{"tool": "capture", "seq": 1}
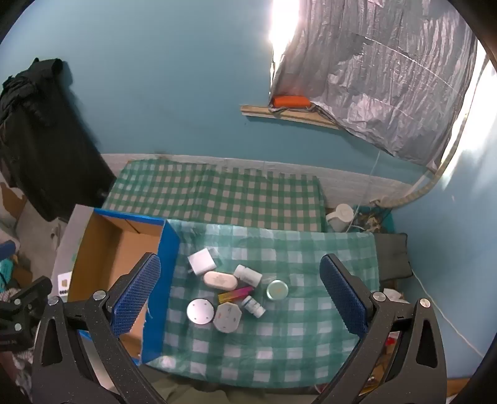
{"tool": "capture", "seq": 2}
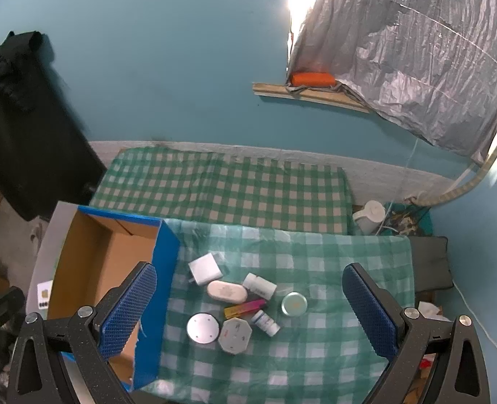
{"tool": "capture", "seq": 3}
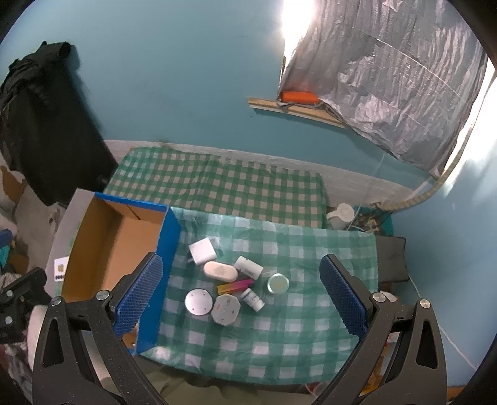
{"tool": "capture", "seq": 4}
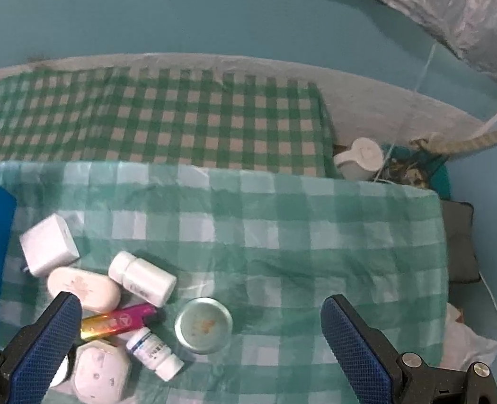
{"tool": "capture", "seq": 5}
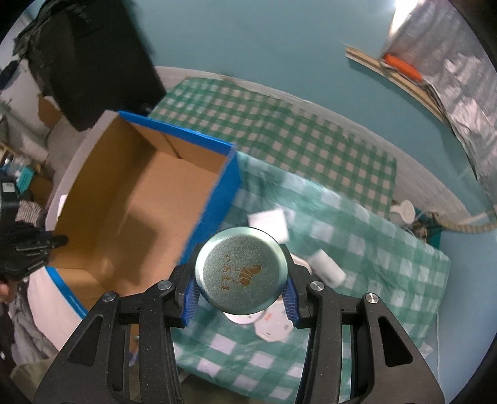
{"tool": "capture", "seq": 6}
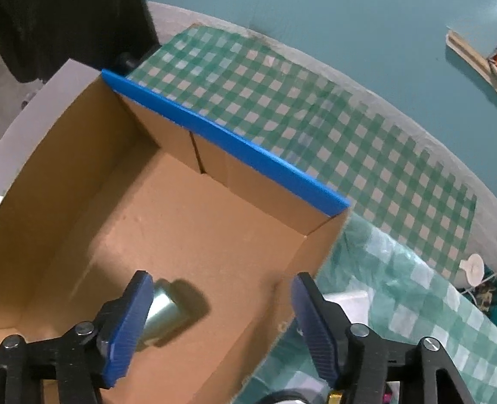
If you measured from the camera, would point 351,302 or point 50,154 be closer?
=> point 50,154
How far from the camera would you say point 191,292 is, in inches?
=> 9.4 in
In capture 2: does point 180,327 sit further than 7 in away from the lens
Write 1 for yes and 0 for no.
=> 1
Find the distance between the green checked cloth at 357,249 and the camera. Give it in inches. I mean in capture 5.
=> 10.5 in
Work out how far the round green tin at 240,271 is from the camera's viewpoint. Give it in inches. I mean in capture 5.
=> 3.3 in
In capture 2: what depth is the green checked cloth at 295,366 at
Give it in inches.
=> 12.8 in
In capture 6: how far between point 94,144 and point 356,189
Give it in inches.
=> 23.5 in
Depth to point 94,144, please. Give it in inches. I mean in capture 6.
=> 8.9 in
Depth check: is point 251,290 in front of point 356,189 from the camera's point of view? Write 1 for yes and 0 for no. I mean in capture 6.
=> 1
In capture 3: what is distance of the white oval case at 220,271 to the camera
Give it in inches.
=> 15.2 in
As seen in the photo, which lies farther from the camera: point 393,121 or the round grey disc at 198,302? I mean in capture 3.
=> point 393,121
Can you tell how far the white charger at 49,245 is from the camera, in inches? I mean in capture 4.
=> 9.1 in
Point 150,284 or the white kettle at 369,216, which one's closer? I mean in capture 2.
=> point 150,284
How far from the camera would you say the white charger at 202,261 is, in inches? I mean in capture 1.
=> 16.0 in
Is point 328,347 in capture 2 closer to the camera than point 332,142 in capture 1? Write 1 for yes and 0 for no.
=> 1
